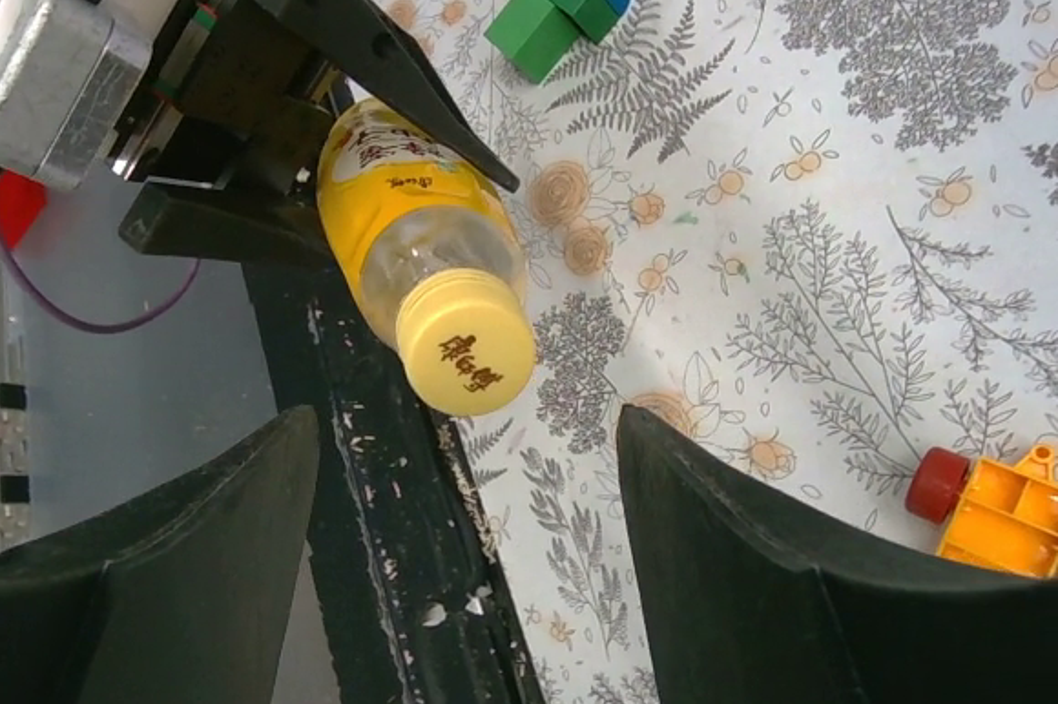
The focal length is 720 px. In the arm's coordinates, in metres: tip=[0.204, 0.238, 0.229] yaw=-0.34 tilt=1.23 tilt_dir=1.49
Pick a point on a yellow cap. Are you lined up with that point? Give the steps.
Yellow cap: at (464, 329)
Spot straight below the gripper: (757, 480)
Offset right in the picture ≈ -0.001 m
Offset up in the picture ≈ 0.021 m
Picture right, in the arm's axes = (cos(yaw), sin(yaw)) = (cos(-0.34), sin(-0.34)) = (0.943, -0.333)
Picture up, in the arm's axes = (-sin(yaw), cos(yaw)) = (0.333, 0.943)
Move = offset right · picture right + offset up · picture up = -0.001 · (0.943, -0.333) + 0.021 · (0.333, 0.943) = (0.006, 0.020) m
Target = tip + move = (0.204, 0.238) + (0.006, 0.020) = (0.210, 0.258) m
Distance to move = √(0.006² + 0.020²) = 0.021 m
Lined up (within 0.02 m)? 0.021 ≥ 0.02, so no
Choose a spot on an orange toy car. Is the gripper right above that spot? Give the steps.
Orange toy car: at (1004, 507)
Spot straight below the gripper: (757, 480)
Offset right in the picture ≈ 0.088 m
Offset up in the picture ≈ -0.013 m
Picture right, in the arm's axes = (cos(yaw), sin(yaw)) = (cos(-0.34), sin(-0.34)) = (0.943, -0.333)
Picture up, in the arm's axes = (-sin(yaw), cos(yaw)) = (0.333, 0.943)
Move = offset right · picture right + offset up · picture up = 0.088 · (0.943, -0.333) + (-0.013) · (0.333, 0.943) = (0.079, -0.042) m
Target = tip + move = (0.204, 0.238) + (0.079, -0.042) = (0.283, 0.196) m
Distance to move = √(0.079² + (-0.042)²) = 0.089 m
Lined up (within 0.02 m)? 0.089 ≥ 0.02, so no
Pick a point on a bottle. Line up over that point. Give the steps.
Bottle: at (420, 230)
Spot straight below the gripper: (757, 480)
Offset right in the picture ≈ -0.024 m
Offset up in the picture ≈ 0.054 m
Picture right, in the arm's axes = (cos(yaw), sin(yaw)) = (cos(-0.34), sin(-0.34)) = (0.943, -0.333)
Picture up, in the arm's axes = (-sin(yaw), cos(yaw)) = (0.333, 0.943)
Move = offset right · picture right + offset up · picture up = -0.024 · (0.943, -0.333) + 0.054 · (0.333, 0.943) = (-0.005, 0.059) m
Target = tip + move = (0.204, 0.238) + (-0.005, 0.059) = (0.199, 0.297) m
Distance to move = √((-0.005)² + 0.059²) = 0.059 m
Already lined up (within 0.02 m)? 0.059 ≥ 0.02, so no
